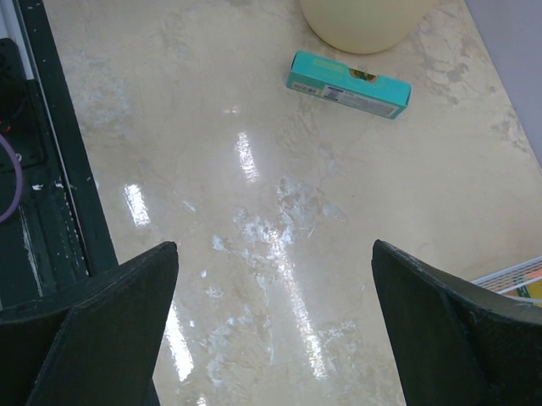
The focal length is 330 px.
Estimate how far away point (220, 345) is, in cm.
46.7
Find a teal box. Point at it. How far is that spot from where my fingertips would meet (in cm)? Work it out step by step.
Where the fingertips would meet: at (274, 248), depth: about 14.9 cm
Teal box: at (324, 78), depth: about 49.8 cm
Forward = object depth - fingertip depth = 49.8 - 14.9 = 34.9 cm
Right of the fingertips: about 7.2 cm
Down from the fingertips: about -21.3 cm
Total distance = sqrt(forward^2 + right^2 + down^2) = sqrt(34.9^2 + 7.2^2 + (-21.3)^2) = 41.5 cm
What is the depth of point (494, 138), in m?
0.572
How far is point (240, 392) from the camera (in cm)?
46.0
